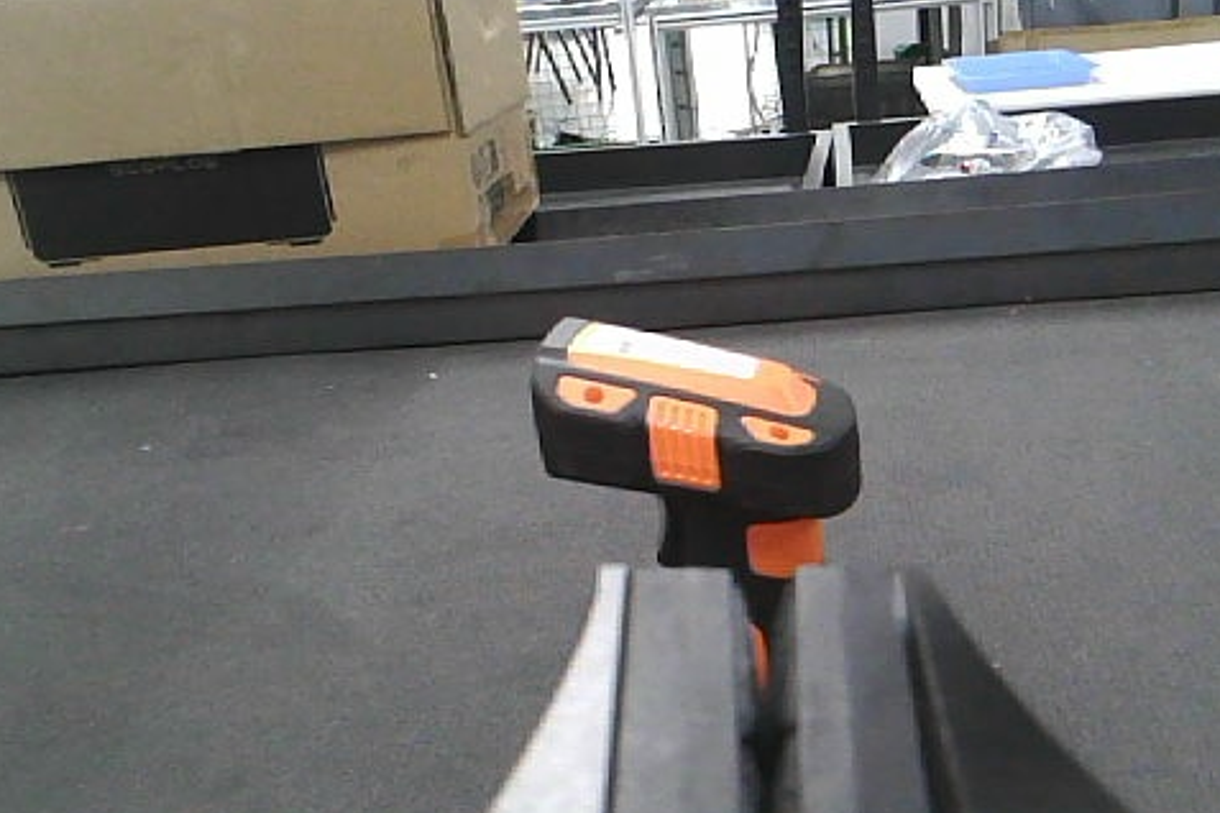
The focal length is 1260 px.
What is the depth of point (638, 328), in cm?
100.3
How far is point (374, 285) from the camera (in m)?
1.00
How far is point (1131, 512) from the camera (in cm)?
65.1
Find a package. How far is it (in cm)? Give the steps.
Pixel: (975, 139)
Opposite edges: (898, 144), (1090, 129)
Size in the image = sqrt((1090 - 898)^2 + (144 - 129)^2) = 193 px
Real size: about 26.1 cm
Distance from the camera = focal length * real size / size in the image = 1260 * 26.1 / 193 = 170.4 cm
